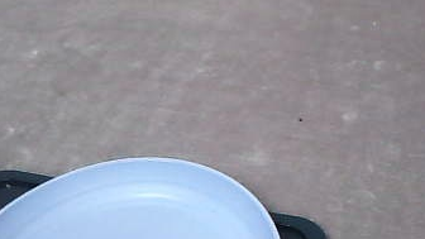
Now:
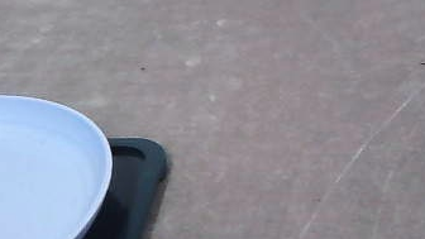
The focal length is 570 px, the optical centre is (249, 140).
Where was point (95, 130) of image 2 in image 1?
[265, 215]
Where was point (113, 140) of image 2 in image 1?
[277, 218]
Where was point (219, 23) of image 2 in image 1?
[377, 66]
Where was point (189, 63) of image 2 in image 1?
[346, 118]
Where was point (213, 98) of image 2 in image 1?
[371, 168]
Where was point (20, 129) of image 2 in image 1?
[195, 195]
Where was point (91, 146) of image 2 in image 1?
[263, 233]
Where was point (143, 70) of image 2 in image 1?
[301, 121]
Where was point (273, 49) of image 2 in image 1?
out of view
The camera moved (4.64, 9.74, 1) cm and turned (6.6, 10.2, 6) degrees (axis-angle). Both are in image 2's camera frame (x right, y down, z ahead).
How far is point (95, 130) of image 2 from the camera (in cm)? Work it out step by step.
Match in image 1: (265, 215)
Lens distortion: small
Corrected for the turn = (265, 215) rotated by (-6.6, -10.2, -6) degrees = (174, 288)
Shift in y = 288 - 130 = 158 px
Pixels from centre = 288 - 140 = 148 px
Depth = (focal length * move down - pixels from centre * move ahead) / shift = (570 * 9.74 - 148 * 1) / 158 = (5551.8 - 148) / 158 = 5403.8 / 158 = 34.2 cm
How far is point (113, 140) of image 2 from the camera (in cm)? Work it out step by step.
Match in image 1: (277, 218)
Lens distortion: small
Corrected for the turn = (277, 218) rotated by (-6.6, -10.2, -6) degrees = (186, 289)
Shift in y = 289 - 140 = 149 px
Pixels from centre = 289 - 140 = 149 px
Depth = (focal length * move down - pixels from centre * move ahead) / shift = (570 * 9.74 - 149 * 1) / 149 = (5551.8 - 149) / 149 = 5402.8 / 149 = 36.3 cm
